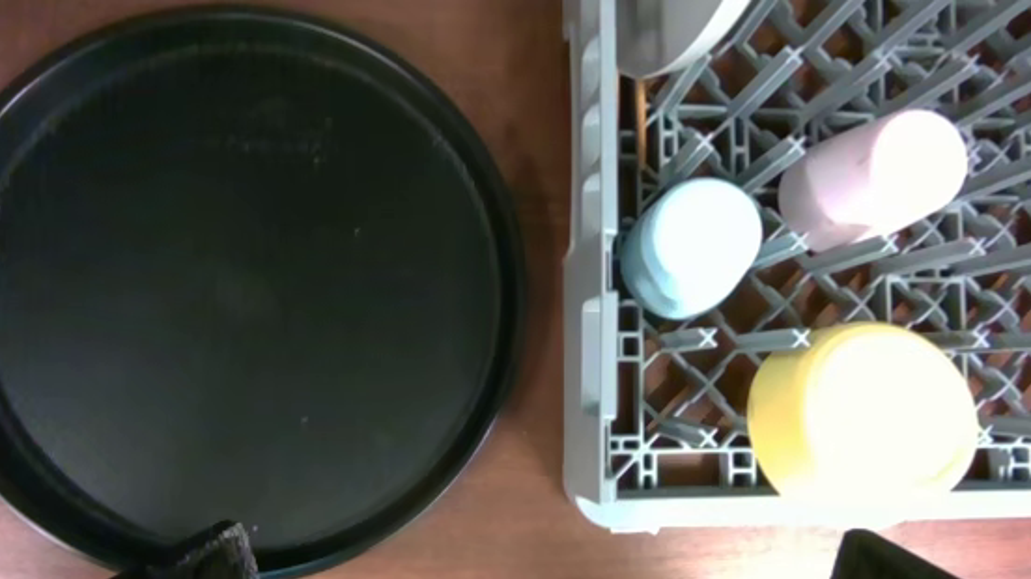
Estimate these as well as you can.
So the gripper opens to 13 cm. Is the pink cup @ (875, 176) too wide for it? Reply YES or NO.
NO.
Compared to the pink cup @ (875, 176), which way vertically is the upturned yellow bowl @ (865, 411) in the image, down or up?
Down.
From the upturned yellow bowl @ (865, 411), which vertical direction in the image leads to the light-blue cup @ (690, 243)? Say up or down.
Up.
